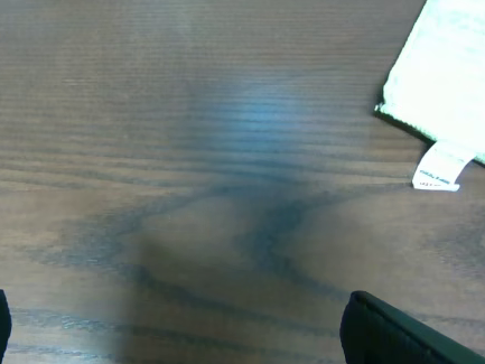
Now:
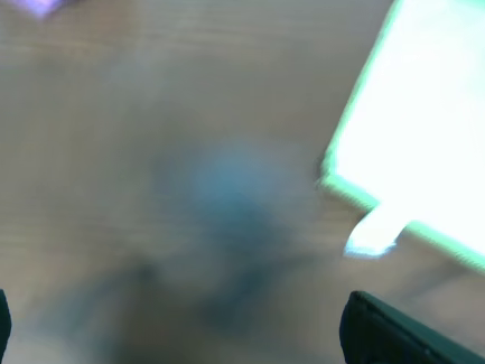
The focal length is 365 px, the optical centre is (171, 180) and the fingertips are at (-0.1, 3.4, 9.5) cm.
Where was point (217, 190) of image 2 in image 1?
[258, 119]
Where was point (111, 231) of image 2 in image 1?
[138, 164]
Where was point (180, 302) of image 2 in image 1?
[214, 236]
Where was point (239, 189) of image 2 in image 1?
[283, 117]
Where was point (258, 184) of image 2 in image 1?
[305, 110]
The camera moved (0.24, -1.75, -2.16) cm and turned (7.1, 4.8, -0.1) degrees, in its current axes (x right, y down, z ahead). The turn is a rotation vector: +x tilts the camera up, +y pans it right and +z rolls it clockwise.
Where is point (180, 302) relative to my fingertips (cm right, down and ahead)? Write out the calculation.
In image 1: (214, 236)
Lens distortion: small
Without the rotation = (214, 236) rotated by (-7.1, -4.8, 0.1) degrees = (184, 283)
Parallax in y = 283 − 302 = -19 px
Pixels from centre = 283 − 180 = 103 px
Depth = (focal length × move down − pixels from centre × move ahead) / parallax = (365 × (-1.75) − 103 × (-2.16)) / (-19) = (-638.75 − (-222.48)) / (-19) = -416.27 / (-19) = 21.9 cm
Right of the camera = (x − centre x) × depth / focal length = (180 − 171) × 21.9 / 365 = 0.5 cm
Down from the camera = (y − centre y) × depth / focal length = (302 − 180) × 21.9 / 365 = 7.3 cm
From the fingertips = (right, down, depth) − fingertips = (0.5, 7.3, 21.9) − (-0.1, 3.4, 9.5) = (0.6, 3.9, 12.4) cm
Between the fingers? no
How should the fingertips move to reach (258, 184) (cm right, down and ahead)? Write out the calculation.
In image 1: (305, 110)
Lens distortion: small
Without the rotation = (305, 110) rotated by (-7.1, -4.8, 0.1) degrees = (270, 157)
Parallax in y = 157 − 184 = -27 px
Pixels from centre = 157 − 180 = -23 px
Depth = (focal length × move down − pixels from centre × move ahead) / parallax = (365 × (-1.75) − (-23) × (-2.16)) / (-27) = (-638.75 − 49.68) / (-27) = -688.43 / (-27) = 25.5 cm
Right of the camera = (x − centre x) × depth / focal length = (258 − 171) × 25.5 / 365 = 6.1 cm
Down from the camera = (y − centre y) × depth / focal length = (184 − 180) × 25.5 / 365 = 0.3 cm
From the fingertips = (right, down, depth) − fingertips = (6.1, 0.3, 25.5) − (-0.1, 3.4, 9.5) = (6.2, -3.1, 16.0) cm
Between the fingers? no
